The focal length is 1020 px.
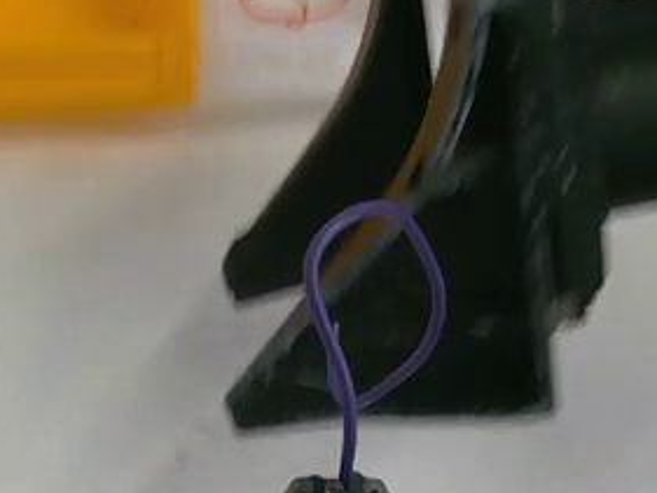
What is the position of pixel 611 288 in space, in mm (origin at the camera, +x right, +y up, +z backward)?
(136, -21, -491)

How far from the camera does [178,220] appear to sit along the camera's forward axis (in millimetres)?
433

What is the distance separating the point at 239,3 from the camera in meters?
0.498

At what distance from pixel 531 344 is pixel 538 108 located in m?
0.058

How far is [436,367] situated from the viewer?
249 millimetres

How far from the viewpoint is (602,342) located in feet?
1.552

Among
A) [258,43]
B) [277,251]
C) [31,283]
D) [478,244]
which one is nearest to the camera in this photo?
[478,244]

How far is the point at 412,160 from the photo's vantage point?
23.6 centimetres

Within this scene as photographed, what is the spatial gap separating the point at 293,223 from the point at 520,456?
0.550ft

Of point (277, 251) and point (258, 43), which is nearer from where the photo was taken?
point (277, 251)

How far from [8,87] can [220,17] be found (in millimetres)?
117

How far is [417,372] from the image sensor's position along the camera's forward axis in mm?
250

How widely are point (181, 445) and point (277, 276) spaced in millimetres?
92

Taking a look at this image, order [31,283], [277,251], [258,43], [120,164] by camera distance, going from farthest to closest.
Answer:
1. [258,43]
2. [120,164]
3. [31,283]
4. [277,251]

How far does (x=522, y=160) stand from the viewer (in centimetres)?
22.6

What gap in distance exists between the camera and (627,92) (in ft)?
0.822

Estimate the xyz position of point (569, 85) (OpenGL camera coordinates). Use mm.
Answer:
(51, 34, -223)

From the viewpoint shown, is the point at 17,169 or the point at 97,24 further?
the point at 97,24

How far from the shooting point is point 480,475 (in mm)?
420

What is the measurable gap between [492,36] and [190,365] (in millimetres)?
227

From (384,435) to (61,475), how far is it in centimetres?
13.1

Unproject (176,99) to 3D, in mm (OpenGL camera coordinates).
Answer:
(-66, 61, -442)

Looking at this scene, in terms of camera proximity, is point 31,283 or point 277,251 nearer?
point 277,251
